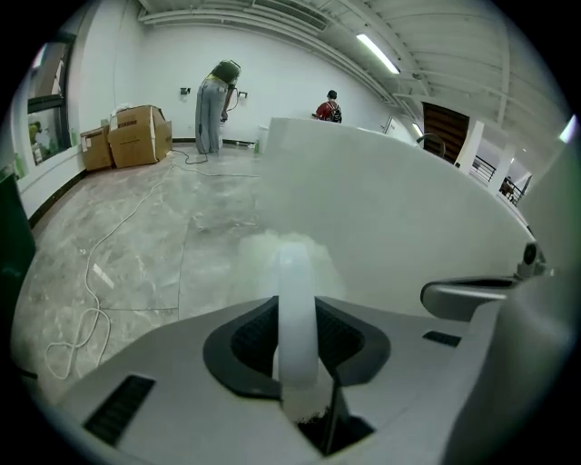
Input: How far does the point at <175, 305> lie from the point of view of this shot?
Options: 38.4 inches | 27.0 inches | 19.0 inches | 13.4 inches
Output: 13.4 inches
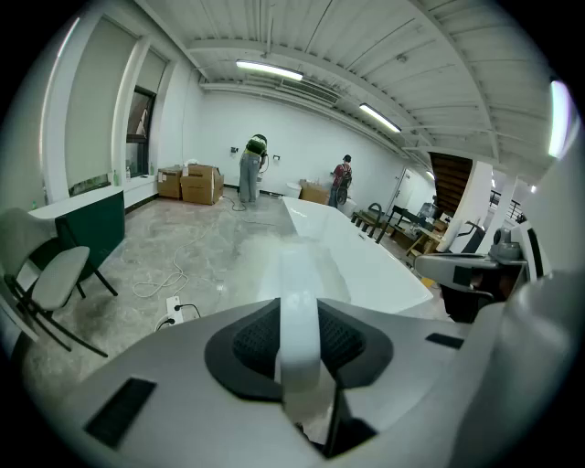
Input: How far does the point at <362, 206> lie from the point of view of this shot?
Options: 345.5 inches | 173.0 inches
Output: 173.0 inches
